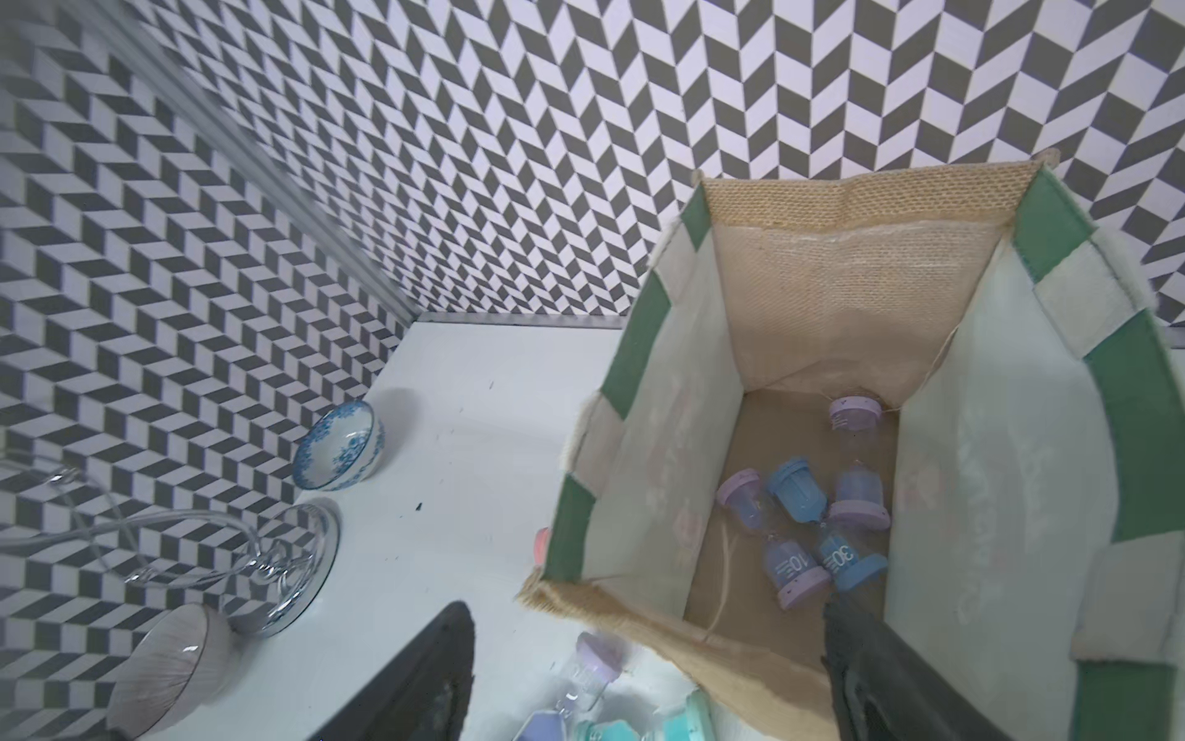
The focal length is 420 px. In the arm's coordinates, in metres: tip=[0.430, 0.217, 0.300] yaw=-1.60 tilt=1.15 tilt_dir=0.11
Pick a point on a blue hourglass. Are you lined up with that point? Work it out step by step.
Blue hourglass: at (797, 490)
Spot straight below the gripper: (720, 693)
Gap right in the image ≈ 0.080 m
Gap up in the image ≈ 0.116 m
Image right, in the arm's axes = (cos(yaw), sin(yaw)) = (cos(-1.60), sin(-1.60)) = (-0.029, -1.000)
Image up, in the arm's axes = (-sin(yaw), cos(yaw)) = (1.000, -0.029)
Move = gap right · image right + gap up · image up = 0.080 · (-0.029, -1.000) + 0.116 · (1.000, -0.029) = (0.114, -0.083) m
New position = tip + move = (0.430, 0.217) + (0.114, -0.083) = (0.544, 0.134) m
Distance to move = √(0.114² + (-0.083)²) = 0.141 m
Lined up (within 0.02 m)? 0.141 ≥ 0.02, so no
